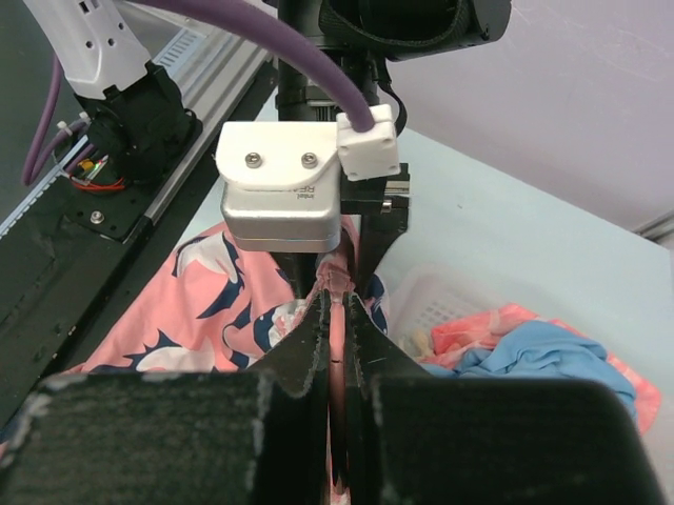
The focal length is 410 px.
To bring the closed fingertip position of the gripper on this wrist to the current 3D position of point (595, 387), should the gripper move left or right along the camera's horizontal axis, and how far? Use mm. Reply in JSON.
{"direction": "right", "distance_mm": 23}

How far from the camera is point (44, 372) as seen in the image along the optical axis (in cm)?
39.9

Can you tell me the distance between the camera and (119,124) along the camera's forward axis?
15.45 inches

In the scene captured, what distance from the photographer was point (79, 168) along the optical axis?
491 mm

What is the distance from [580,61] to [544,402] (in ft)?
2.12

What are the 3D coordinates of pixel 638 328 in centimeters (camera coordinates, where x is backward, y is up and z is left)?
(-60.0, -10.9, -43.8)

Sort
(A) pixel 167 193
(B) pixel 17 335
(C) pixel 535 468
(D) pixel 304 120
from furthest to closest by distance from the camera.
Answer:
(A) pixel 167 193, (B) pixel 17 335, (D) pixel 304 120, (C) pixel 535 468

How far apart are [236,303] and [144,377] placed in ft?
1.23

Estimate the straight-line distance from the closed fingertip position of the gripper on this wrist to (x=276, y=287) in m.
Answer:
0.24

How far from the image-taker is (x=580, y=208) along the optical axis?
68.0 cm

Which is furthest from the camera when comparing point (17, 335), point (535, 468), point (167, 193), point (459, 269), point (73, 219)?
point (459, 269)

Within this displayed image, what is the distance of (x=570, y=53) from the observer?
0.53 meters

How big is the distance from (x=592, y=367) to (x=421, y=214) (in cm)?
29.6

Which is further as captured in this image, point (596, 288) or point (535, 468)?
point (596, 288)

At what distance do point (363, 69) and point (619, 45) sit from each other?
473mm

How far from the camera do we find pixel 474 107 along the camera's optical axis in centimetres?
64.8

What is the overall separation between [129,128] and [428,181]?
1.334ft

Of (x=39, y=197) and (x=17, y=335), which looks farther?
(x=39, y=197)

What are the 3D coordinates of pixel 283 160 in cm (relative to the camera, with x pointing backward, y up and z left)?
(-14.4, 3.3, 2.0)

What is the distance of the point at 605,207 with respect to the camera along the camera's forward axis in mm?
725

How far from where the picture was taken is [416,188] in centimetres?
61.1

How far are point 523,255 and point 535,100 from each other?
0.754 feet

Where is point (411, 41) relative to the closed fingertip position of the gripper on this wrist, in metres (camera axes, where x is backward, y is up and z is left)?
(-0.037, 0.114, -0.033)

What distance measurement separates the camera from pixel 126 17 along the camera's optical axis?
0.61 meters

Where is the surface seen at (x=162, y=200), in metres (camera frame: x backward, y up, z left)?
(-0.501, 0.067, 0.219)

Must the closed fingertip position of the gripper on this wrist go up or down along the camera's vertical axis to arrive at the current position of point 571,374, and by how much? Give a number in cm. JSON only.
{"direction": "down", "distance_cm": 9.1}
